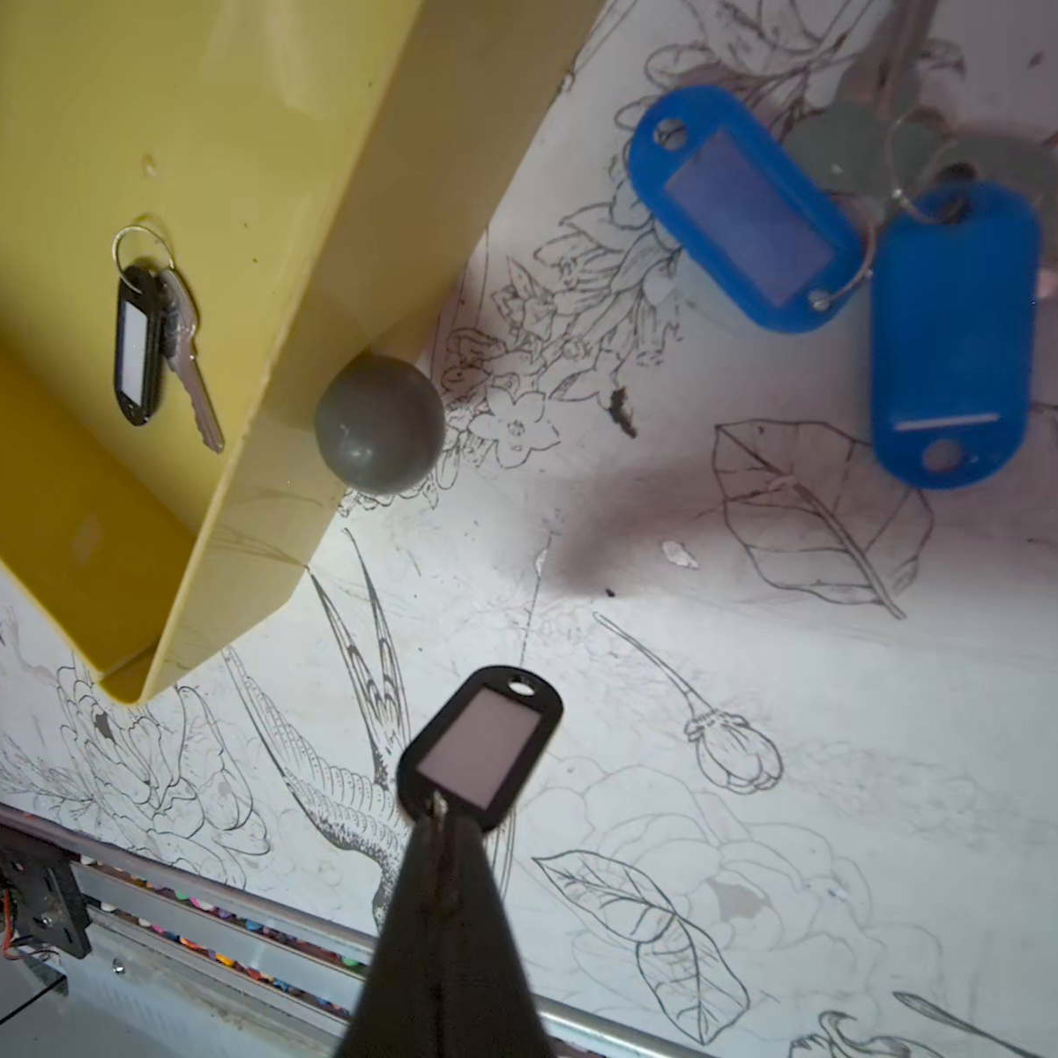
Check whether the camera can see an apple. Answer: No.
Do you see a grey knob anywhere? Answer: Yes.
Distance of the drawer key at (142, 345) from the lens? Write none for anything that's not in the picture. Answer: About 7.5 in.
